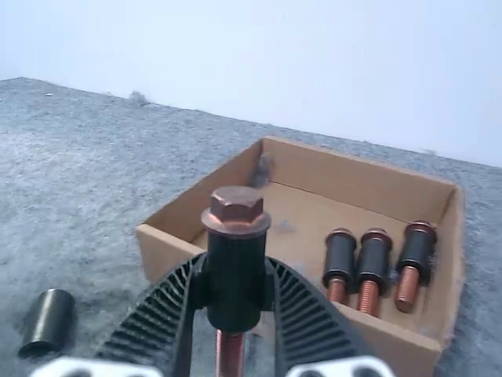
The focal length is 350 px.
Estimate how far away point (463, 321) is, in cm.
19.3
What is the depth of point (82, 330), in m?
0.181
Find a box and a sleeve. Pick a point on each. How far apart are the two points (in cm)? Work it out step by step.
Box: at (353, 184), depth ~ 27.4 cm
Sleeve: at (47, 322), depth ~ 17.4 cm
Offset in the image plane ~ 19.0 cm
Depth offset = 27.4 - 17.4 = 10.0 cm
Total distance = sqrt(offset in the image plane**2 + depth offset**2) = sqrt(19.0**2 + 10.0**2) = 21.5 cm
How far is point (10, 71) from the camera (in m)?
0.592
